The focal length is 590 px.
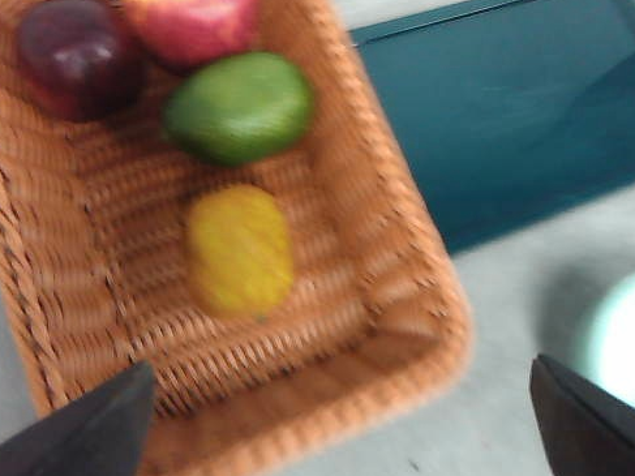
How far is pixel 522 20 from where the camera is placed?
1.376 ft

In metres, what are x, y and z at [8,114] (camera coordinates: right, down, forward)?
(-0.153, -0.062, 0.302)

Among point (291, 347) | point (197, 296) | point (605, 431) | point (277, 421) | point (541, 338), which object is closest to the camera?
point (605, 431)

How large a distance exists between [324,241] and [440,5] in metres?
0.198

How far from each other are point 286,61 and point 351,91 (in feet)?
0.127

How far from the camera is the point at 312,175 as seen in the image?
35.4 cm

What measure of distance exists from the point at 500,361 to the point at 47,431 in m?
0.300

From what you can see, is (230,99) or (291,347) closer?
(230,99)

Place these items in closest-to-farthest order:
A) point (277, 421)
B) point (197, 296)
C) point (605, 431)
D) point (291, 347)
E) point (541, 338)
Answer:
point (605, 431)
point (277, 421)
point (197, 296)
point (291, 347)
point (541, 338)

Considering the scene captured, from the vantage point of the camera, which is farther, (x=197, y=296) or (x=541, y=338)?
(x=541, y=338)

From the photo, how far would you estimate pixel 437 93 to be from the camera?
0.391 meters

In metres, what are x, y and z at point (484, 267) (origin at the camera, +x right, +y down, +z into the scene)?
(0.104, 0.019, 0.365)

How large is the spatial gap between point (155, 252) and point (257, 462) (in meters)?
0.130

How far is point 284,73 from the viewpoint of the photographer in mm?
314

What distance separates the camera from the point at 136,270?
32.5 cm

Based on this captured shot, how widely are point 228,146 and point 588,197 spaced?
0.238 meters

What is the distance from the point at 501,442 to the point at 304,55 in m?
0.249

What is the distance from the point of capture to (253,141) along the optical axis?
0.311 metres

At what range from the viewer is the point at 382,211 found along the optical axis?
312 millimetres

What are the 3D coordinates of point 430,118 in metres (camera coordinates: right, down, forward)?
(0.074, -0.079, 0.385)

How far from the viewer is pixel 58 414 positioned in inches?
3.95

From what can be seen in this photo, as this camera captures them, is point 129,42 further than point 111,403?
Yes

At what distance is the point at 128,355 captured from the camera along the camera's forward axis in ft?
1.023
